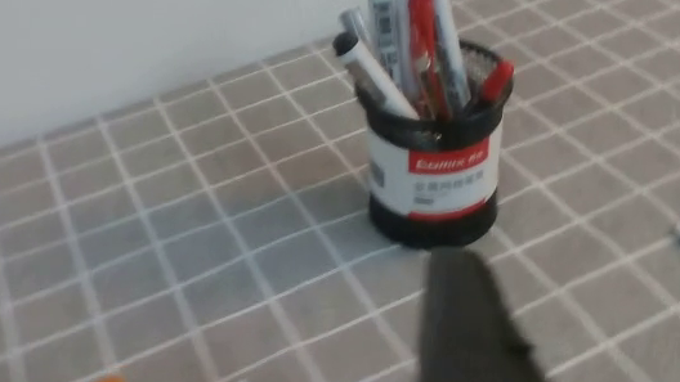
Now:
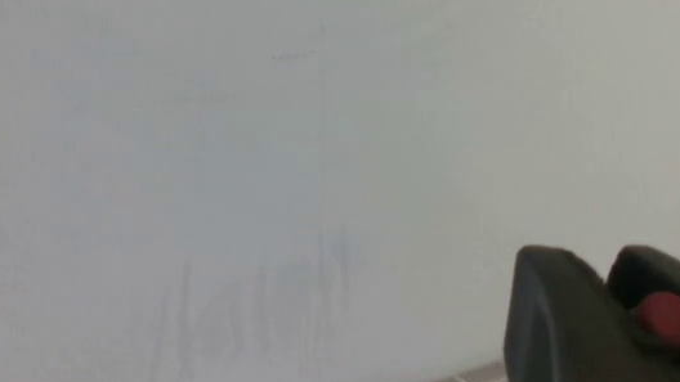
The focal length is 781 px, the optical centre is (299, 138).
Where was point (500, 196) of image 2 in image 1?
out of view
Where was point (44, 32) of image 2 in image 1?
out of view
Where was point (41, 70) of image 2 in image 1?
out of view
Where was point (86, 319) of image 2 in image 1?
out of view
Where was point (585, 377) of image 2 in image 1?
on the gripper
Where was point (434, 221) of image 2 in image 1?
out of view
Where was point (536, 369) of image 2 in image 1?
on the gripper
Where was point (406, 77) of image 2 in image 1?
out of view
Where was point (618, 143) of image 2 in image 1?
out of view
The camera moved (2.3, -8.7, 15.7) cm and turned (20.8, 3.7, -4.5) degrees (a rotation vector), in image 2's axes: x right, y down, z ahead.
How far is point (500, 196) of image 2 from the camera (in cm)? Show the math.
Same point in image 1: out of view, so can't triangulate
Estimated depth ~ 59.5 cm
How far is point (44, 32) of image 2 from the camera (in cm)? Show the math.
Same point in image 1: out of view, so can't triangulate
Estimated depth ~ 41.5 cm
